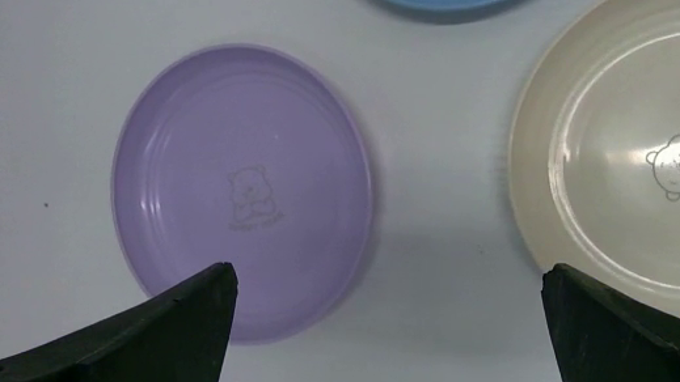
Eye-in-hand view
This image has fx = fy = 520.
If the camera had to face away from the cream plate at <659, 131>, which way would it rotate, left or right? Left
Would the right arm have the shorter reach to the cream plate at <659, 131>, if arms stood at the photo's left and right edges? Yes
